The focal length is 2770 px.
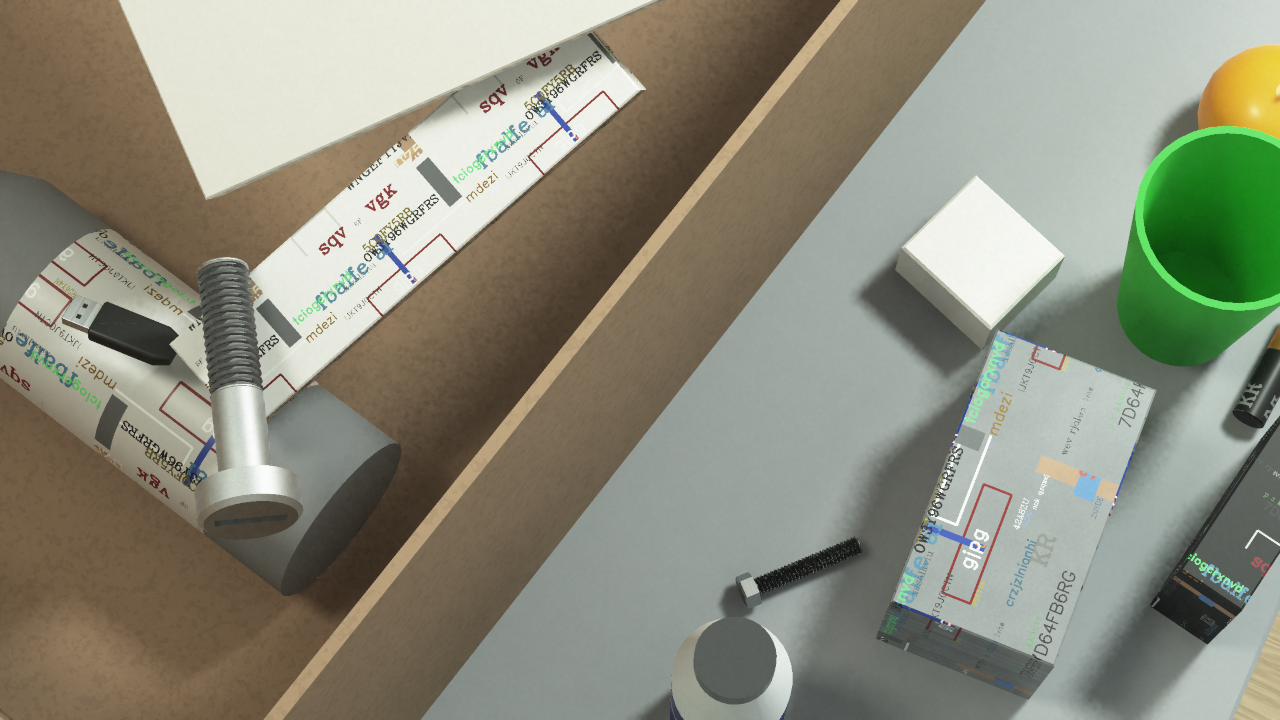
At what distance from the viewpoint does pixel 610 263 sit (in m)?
1.19

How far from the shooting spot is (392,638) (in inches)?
38.63

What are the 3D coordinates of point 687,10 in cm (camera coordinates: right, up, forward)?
(2.1, 15.3, 121.8)

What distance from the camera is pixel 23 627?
114.0cm

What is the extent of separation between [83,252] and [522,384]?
19.0 cm

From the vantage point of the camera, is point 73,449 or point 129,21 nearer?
point 129,21

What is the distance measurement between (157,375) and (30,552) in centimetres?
11.2

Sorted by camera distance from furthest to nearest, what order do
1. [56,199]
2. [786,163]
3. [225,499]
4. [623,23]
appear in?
[623,23], [56,199], [786,163], [225,499]

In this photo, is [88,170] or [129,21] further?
[88,170]

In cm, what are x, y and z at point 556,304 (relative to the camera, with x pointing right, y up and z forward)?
(-3.6, 2.4, 117.9)

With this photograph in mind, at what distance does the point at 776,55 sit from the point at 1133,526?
25.6 centimetres

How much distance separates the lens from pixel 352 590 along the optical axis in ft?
3.75

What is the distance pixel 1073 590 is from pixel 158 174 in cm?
43.0

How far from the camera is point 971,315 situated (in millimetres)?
1152

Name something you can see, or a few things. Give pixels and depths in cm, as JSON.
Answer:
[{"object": "block", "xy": [979, 262], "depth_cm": 115.5}, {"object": "bolt", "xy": [239, 416], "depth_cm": 100.2}]

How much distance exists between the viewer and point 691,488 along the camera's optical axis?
115.9 cm

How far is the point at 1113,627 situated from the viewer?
3.746 feet

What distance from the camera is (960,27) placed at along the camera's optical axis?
1.21 m
